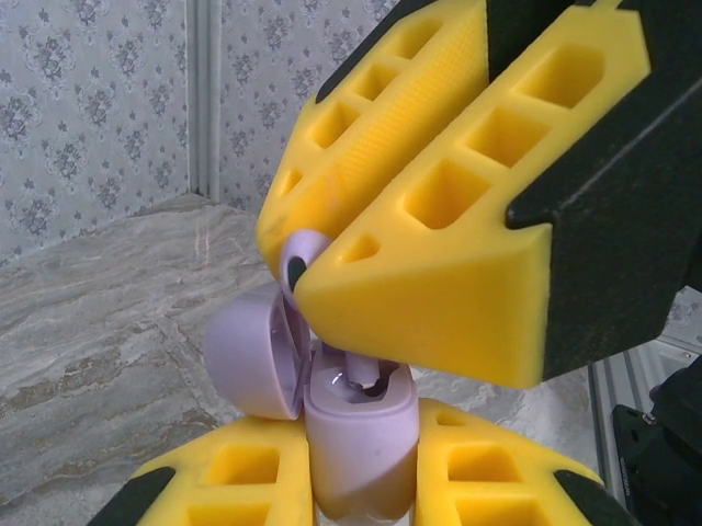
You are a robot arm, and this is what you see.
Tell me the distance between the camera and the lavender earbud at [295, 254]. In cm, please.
The camera is 7.3 cm from the lavender earbud at [295, 254].

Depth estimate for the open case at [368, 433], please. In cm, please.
I'd estimate 6.7 cm.

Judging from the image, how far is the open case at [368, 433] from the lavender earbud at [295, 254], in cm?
That's roughly 3.1 cm.

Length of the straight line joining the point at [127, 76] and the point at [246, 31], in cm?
I'd say 20.2 cm.

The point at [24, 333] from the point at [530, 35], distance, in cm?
The distance is about 52.8 cm.

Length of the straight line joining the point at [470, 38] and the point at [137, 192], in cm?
Around 75.4 cm, point to point.

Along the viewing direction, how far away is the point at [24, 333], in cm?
43.8 cm.

